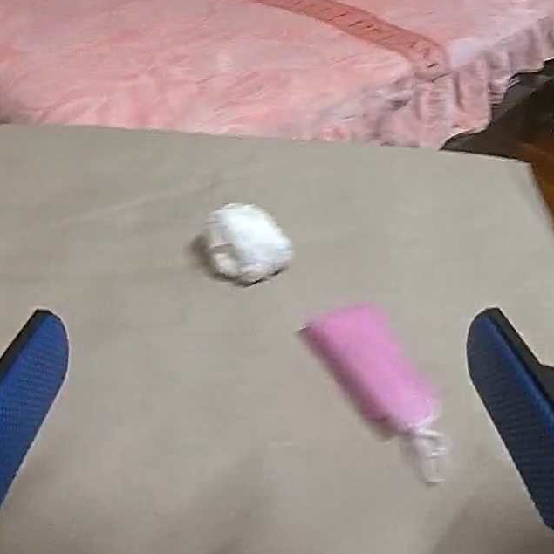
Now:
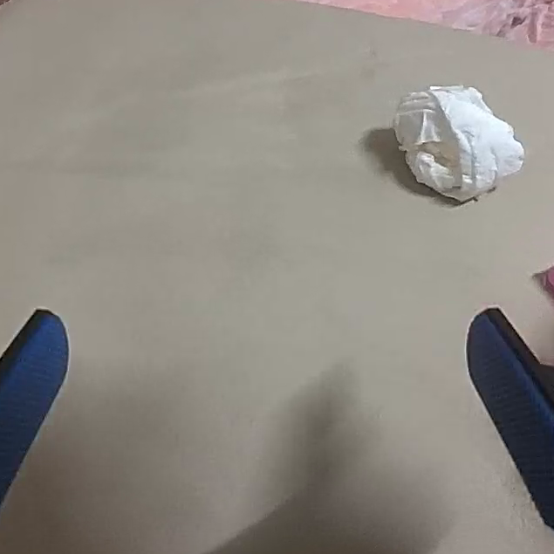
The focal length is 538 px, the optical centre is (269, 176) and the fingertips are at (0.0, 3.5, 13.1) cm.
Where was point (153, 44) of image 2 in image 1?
[52, 181]
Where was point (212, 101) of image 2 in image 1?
[93, 222]
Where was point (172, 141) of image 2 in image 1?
[61, 255]
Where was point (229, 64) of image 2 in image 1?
[104, 193]
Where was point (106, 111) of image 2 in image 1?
[18, 235]
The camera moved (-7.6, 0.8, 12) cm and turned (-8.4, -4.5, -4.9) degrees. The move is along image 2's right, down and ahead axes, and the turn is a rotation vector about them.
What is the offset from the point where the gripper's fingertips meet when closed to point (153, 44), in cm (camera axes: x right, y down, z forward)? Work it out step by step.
Same point in image 1: (52, 181)
Lens distortion: too large to triangulate
Depth by eye ≈ 33.4 cm
Right of the camera ≈ -7.5 cm
Down from the camera ≈ -8.5 cm
Offset = (right, down, depth) - fingertips = (-7.5, -8.5, 33.4) - (0.0, 3.5, 13.1) = (-7.5, -12.0, 20.3) cm
Would the fingertips close on that exact spot? no
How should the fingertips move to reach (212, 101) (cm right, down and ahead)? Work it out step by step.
Same point in image 1: (93, 222)
Lens distortion: too large to triangulate
Depth by eye ≈ 28.7 cm
Right of the camera = (x - centre x) · depth / focal length = (212 - 269) · 28.7 / 538 = -3.0 cm
Down from the camera = (y - centre y) · depth / focal length = (101 - 176) · 28.7 / 538 = -4.0 cm
Offset = (right, down, depth) - fingertips = (-3.0, -4.0, 28.7) - (0.0, 3.5, 13.1) = (-3.0, -7.5, 15.6) cm
Would the fingertips close on that exact spot? no
